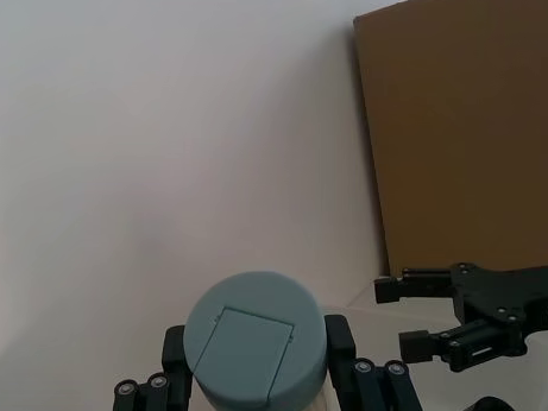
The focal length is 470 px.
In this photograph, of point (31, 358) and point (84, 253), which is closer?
point (31, 358)

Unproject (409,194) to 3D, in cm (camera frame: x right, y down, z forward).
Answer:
(24.6, -2.1, 87.7)

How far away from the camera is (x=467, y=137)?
30.72 inches

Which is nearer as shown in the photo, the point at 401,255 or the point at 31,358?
the point at 31,358

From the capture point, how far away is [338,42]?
2.833ft

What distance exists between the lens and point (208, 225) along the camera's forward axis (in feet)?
1.992

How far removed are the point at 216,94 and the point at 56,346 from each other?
0.360m

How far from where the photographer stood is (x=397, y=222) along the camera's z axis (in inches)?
35.93

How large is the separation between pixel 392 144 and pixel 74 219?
597 millimetres

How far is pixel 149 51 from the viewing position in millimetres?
528

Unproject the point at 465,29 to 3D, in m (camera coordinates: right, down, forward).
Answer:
(0.294, -0.273, 0.732)

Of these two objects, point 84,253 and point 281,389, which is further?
point 84,253

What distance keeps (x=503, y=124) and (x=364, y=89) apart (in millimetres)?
242

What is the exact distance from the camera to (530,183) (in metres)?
0.747

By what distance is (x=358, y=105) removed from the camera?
36.57 inches

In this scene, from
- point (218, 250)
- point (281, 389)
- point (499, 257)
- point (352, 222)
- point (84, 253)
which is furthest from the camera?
point (352, 222)

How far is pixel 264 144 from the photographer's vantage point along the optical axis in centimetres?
69.7

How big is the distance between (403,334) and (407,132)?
591mm

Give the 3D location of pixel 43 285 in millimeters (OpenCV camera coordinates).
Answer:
(-219, 76, 431)

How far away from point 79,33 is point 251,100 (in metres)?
0.274

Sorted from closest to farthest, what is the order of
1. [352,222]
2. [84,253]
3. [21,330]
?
[21,330]
[84,253]
[352,222]

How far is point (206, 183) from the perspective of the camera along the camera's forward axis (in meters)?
0.603

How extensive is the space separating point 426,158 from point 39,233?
0.644m
